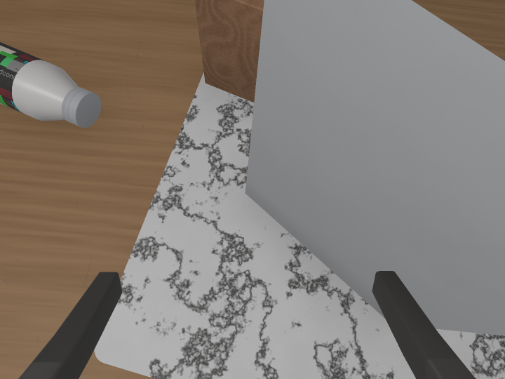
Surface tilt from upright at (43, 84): 65°
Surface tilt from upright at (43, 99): 45°
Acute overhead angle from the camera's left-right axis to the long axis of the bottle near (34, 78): 24°
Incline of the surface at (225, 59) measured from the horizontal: 90°
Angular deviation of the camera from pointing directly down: 20°
